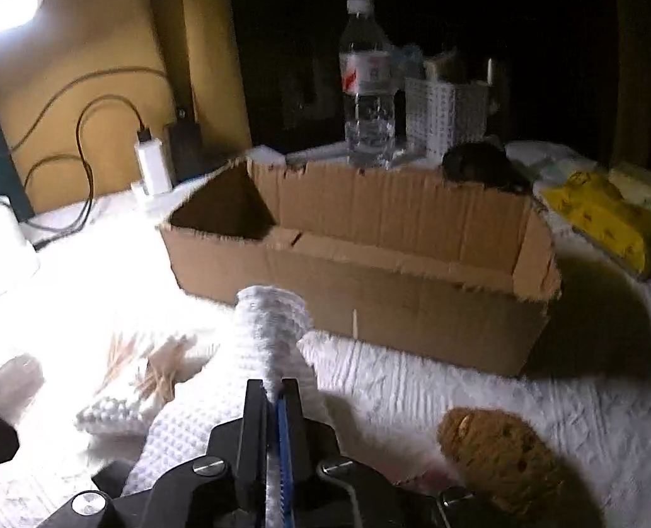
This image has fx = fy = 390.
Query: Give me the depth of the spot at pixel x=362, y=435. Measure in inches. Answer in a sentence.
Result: Looking through the camera, the spot at pixel x=362, y=435 is about 7.6 inches away.
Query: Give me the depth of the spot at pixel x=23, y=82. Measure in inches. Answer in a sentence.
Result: Looking through the camera, the spot at pixel x=23, y=82 is about 11.9 inches away.
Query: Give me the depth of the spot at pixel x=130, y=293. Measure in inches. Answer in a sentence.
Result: Looking through the camera, the spot at pixel x=130, y=293 is about 11.6 inches away.
